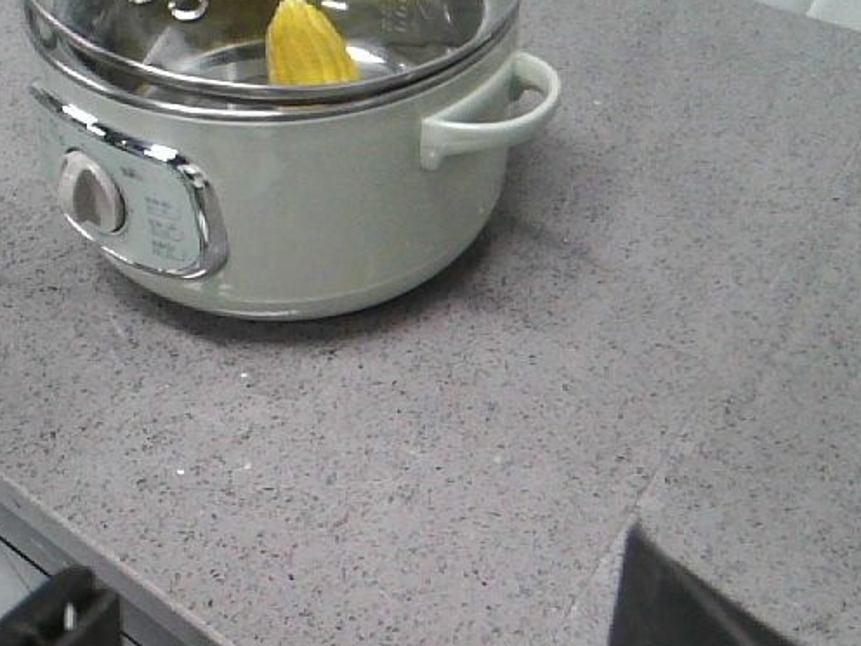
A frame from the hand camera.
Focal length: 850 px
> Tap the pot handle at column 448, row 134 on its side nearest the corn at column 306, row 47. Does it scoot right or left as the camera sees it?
right
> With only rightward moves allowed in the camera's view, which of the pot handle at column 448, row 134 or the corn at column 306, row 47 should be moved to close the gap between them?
the corn
